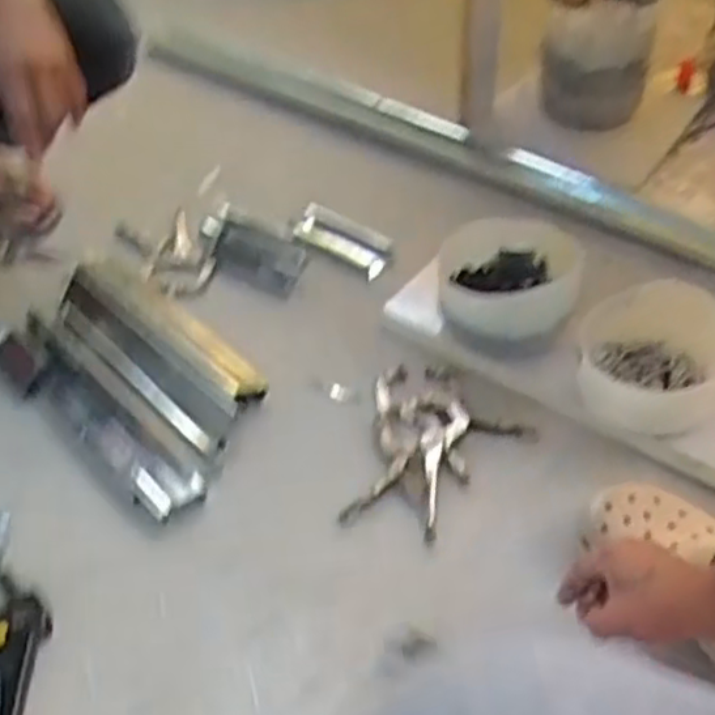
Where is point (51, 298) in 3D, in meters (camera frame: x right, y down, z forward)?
(-0.352, -0.068, 1.052)

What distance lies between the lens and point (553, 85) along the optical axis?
110.5 cm

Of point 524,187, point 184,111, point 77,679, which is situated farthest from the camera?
point 524,187

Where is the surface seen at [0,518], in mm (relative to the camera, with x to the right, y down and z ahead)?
(-345, 156, 879)

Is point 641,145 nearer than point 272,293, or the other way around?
point 272,293

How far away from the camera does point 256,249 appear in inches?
44.67

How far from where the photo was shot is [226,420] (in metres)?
0.927

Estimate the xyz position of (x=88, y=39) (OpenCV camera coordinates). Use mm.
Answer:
(-263, -310, 897)

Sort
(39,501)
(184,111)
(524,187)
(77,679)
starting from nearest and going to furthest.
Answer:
(77,679)
(39,501)
(184,111)
(524,187)

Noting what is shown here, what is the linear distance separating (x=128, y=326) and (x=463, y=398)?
0.399 meters

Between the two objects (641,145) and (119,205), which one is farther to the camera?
(641,145)

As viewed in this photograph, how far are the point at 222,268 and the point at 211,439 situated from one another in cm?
25.9

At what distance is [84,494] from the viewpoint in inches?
35.12

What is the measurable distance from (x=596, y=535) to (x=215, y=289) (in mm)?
536

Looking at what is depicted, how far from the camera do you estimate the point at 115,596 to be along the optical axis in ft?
2.652

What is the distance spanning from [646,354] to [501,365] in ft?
0.488

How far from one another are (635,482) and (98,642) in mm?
494

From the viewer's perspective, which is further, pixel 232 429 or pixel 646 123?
pixel 646 123

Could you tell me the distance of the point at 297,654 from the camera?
29.62 inches

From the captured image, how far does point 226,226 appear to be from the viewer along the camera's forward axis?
116.8 centimetres

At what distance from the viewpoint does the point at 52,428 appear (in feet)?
3.097

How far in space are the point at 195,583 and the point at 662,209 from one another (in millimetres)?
716

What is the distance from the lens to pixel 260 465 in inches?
34.90
